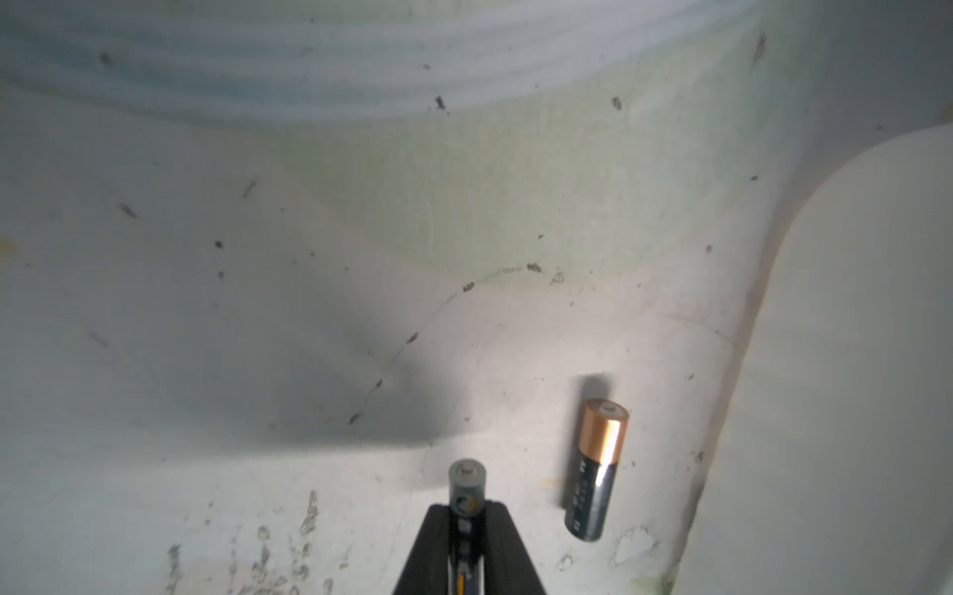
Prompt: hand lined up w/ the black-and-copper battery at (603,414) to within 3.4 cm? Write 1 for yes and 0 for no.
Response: 0

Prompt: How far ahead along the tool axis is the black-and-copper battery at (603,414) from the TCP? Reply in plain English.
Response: Along the tool axis, the black-and-copper battery at (603,414) sits beyond the tool tip by 2.3 cm.

